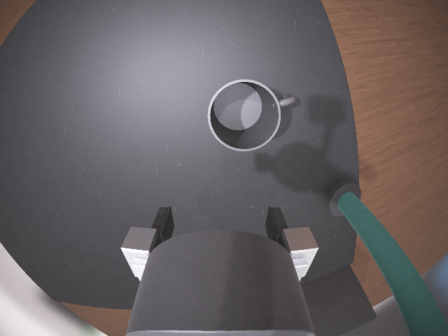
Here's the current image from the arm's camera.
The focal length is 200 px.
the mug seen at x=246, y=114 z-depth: 33 cm.
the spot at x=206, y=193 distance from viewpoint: 40 cm.
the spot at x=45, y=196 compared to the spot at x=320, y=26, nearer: The spot at x=320, y=26.
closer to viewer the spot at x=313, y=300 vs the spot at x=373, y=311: The spot at x=373, y=311.
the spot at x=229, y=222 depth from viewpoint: 43 cm.
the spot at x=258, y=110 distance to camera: 33 cm.
